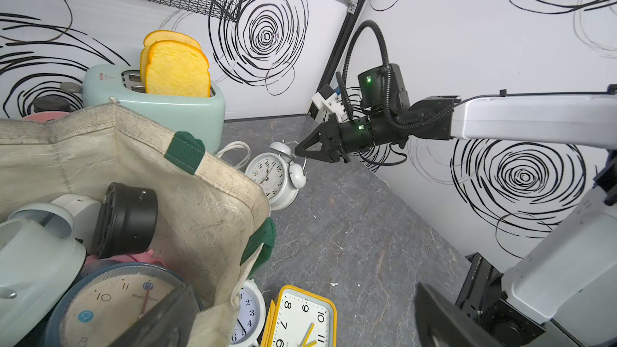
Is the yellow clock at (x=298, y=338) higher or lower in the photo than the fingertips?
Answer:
Lower.
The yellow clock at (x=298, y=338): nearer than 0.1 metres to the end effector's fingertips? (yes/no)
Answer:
No.
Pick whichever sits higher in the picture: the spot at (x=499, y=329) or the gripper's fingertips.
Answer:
The gripper's fingertips.
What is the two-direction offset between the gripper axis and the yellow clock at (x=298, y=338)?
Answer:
Left 0.009 metres; down 0.279 metres.
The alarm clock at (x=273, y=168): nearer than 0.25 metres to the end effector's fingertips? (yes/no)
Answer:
No.
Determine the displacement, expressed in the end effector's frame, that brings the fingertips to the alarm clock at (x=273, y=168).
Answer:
Left 0.058 metres; down 0.127 metres; forward 0.318 metres.
